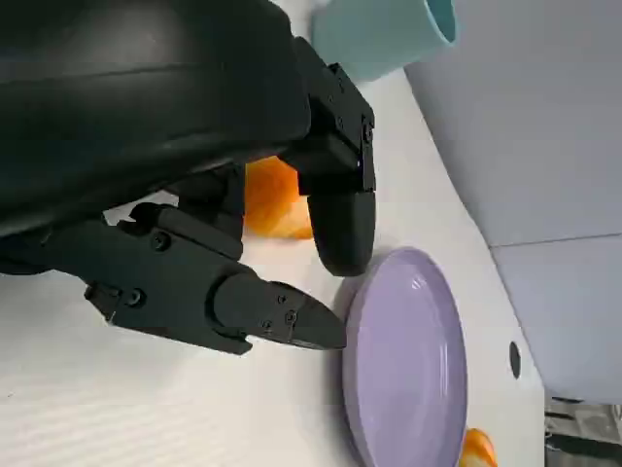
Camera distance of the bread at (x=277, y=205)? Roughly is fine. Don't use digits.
Twenty centimetres.

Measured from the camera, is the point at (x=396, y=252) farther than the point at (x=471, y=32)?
No.

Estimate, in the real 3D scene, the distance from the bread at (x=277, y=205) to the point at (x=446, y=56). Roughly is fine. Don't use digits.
Thirty-six centimetres.

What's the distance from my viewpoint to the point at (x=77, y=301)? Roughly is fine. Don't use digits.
Fifteen centimetres.

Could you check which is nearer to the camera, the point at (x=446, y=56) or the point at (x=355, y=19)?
The point at (x=355, y=19).

